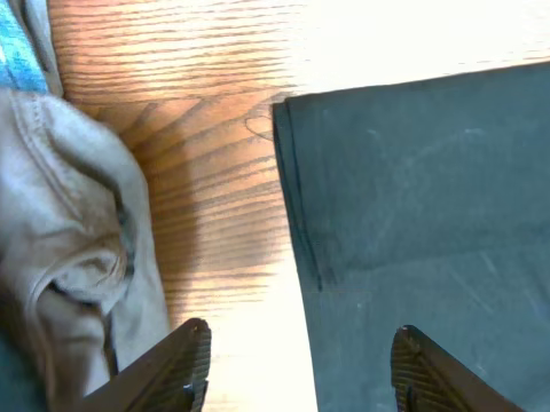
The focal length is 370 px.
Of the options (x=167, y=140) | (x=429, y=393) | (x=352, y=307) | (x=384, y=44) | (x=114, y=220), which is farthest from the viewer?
(x=352, y=307)

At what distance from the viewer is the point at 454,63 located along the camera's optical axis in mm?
222

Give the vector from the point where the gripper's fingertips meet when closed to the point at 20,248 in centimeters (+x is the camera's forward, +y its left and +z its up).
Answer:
(5.8, 10.6, 1.7)

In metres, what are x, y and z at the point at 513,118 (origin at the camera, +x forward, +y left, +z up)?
(0.229, -0.155, 0.057)

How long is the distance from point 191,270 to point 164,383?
0.21 metres

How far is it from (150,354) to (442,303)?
0.26m

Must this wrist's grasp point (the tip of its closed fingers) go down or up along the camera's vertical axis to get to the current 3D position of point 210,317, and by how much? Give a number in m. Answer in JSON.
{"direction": "down", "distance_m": 0.051}

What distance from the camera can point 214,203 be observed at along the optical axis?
0.847 ft

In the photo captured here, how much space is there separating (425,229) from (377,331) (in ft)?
0.29

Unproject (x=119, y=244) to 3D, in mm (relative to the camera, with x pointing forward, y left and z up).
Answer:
(165, 66, -17)

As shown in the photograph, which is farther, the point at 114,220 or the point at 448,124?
the point at 448,124

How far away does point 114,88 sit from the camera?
23.8 cm

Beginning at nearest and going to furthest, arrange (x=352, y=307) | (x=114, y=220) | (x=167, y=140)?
(x=114, y=220)
(x=167, y=140)
(x=352, y=307)

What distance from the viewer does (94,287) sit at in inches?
6.40

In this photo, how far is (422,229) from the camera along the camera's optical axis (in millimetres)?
256

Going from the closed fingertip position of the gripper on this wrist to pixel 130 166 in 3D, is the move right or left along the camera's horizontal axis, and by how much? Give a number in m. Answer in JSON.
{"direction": "left", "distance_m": 0.072}

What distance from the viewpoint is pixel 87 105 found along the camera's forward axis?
24.2 centimetres

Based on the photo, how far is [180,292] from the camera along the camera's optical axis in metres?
0.28

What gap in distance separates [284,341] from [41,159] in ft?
0.69

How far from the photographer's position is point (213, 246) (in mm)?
268

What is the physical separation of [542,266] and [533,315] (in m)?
0.04

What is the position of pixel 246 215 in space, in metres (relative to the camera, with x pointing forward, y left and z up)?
(0.260, 0.019, -0.007)

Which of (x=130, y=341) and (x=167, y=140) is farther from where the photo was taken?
(x=167, y=140)

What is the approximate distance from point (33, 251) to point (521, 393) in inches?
14.25

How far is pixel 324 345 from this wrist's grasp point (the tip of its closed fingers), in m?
0.21

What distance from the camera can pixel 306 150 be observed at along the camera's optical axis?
244mm

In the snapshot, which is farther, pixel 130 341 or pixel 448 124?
pixel 448 124
